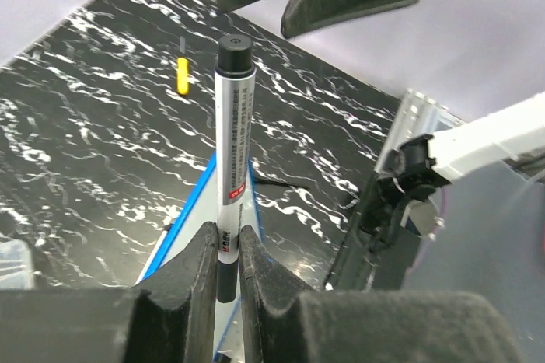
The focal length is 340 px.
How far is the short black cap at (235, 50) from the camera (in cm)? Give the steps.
Physical span ≈ 1.1 cm
Opposite edges: (235, 34), (235, 75)
Span in the image = 75 - 34 = 41 px
Depth = focal length × physical span / span in the image = 340 × 1.1 / 41 = 9.1 cm
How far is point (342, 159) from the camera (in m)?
0.665
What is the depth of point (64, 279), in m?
0.492
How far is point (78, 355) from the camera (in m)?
0.030
